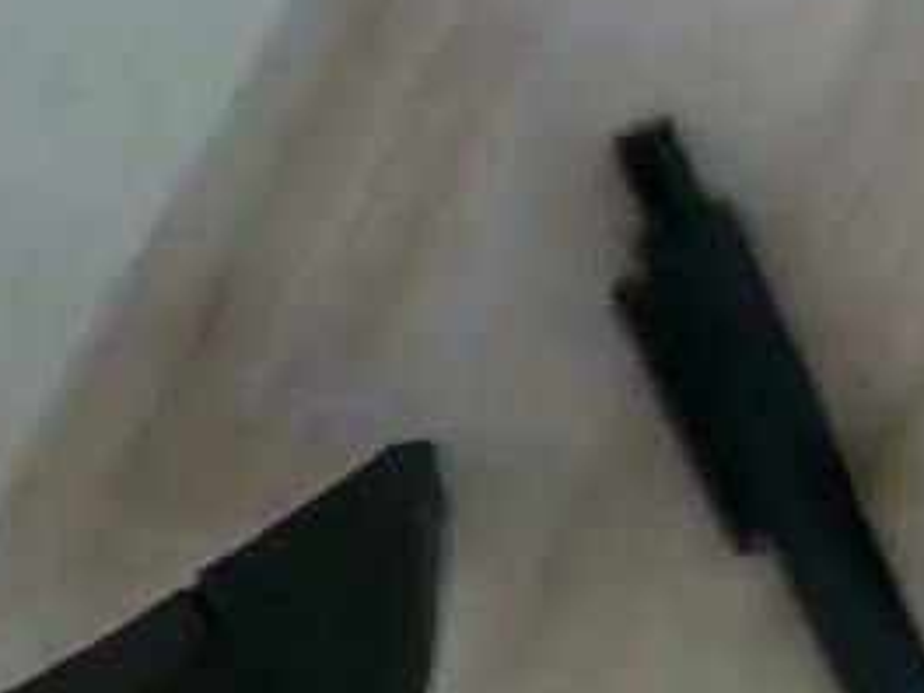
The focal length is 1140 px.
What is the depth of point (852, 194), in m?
0.111
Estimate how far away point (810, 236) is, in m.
0.111
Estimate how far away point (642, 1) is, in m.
0.106
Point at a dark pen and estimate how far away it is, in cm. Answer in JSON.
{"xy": [754, 421], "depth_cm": 10.9}
